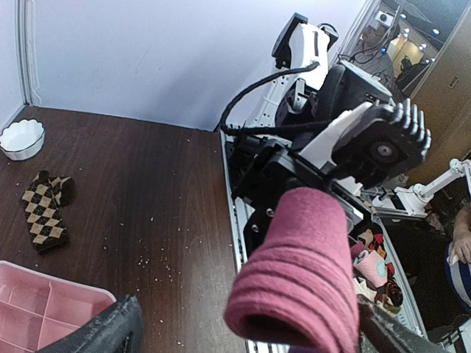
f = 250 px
Which sideways direction should the gripper take to line up with the pink tray at x=59, y=312?
a: right
b: left
b
Determine whether a 50 millimetres forward translation of the gripper moves the fingertips beyond the point level with the pink tray at x=59, y=312.
a: Yes
b: No
b
How should the pink sock at x=293, y=297 be displaced, using the camera's left/right, up/down and forward/back directions, so that it sits where the pink tray at x=59, y=312 is?
a: 333 millimetres to the right / 194 millimetres up / 250 millimetres forward
b: 333 millimetres to the right / 194 millimetres down / 250 millimetres forward
c: 333 millimetres to the left / 194 millimetres down / 250 millimetres forward
d: 333 millimetres to the left / 194 millimetres up / 250 millimetres forward
c
